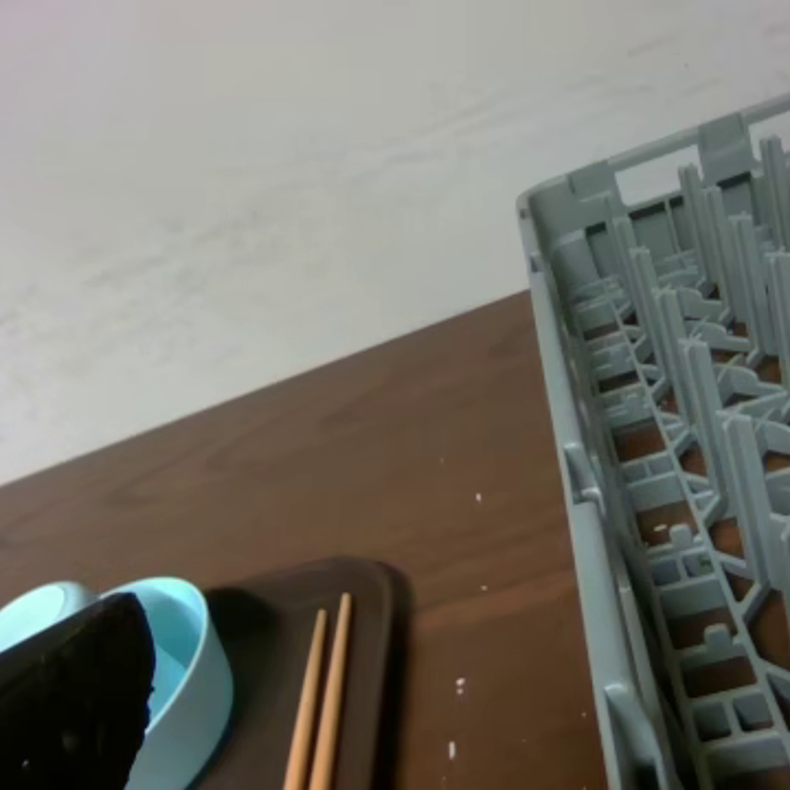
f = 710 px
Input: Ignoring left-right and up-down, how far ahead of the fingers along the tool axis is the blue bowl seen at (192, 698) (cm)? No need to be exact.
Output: 14
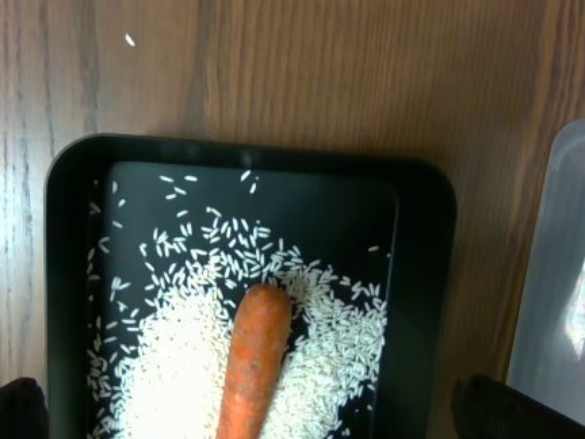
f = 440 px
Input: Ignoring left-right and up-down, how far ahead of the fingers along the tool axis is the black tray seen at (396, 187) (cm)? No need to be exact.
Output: 16
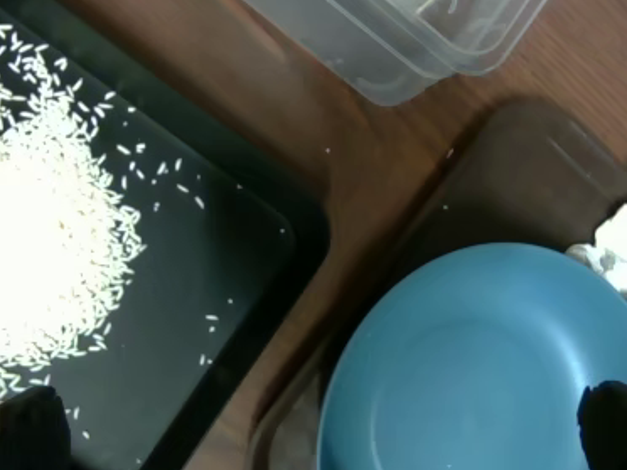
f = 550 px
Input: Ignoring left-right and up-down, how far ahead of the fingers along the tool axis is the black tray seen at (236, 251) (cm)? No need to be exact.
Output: 18
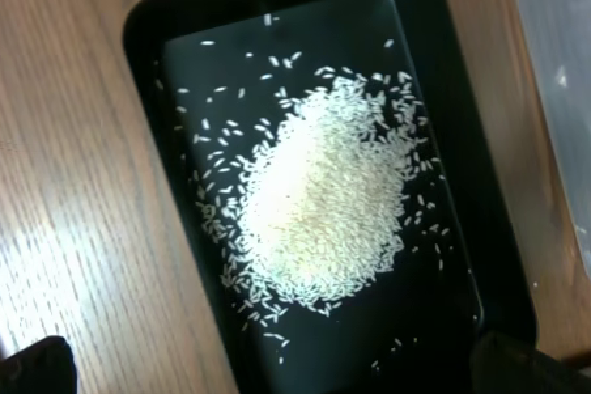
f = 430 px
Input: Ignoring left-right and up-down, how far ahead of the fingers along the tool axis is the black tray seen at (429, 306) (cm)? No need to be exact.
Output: 16
